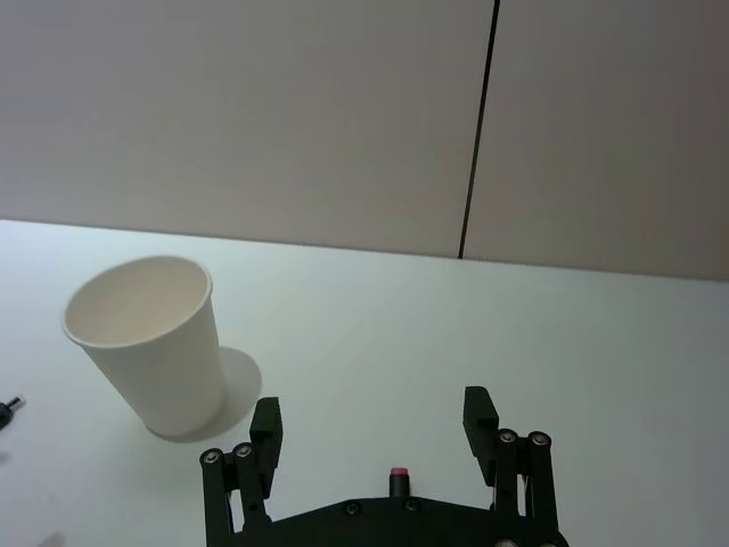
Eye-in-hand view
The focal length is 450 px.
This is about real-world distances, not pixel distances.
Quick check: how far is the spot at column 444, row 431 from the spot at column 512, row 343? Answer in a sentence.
I get 11 cm.
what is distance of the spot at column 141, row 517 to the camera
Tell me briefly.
Close to 28 cm.
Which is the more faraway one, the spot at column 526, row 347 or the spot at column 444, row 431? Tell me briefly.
The spot at column 526, row 347, by depth.
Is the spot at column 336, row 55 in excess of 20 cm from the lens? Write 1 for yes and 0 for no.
1
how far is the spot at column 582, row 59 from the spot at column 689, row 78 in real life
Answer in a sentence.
My estimate is 8 cm.
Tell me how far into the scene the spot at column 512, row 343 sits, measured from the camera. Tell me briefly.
Depth: 38 cm.
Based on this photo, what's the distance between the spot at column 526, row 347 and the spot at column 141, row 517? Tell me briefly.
Just about 31 cm.
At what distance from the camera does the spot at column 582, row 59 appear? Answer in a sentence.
That's 35 cm.
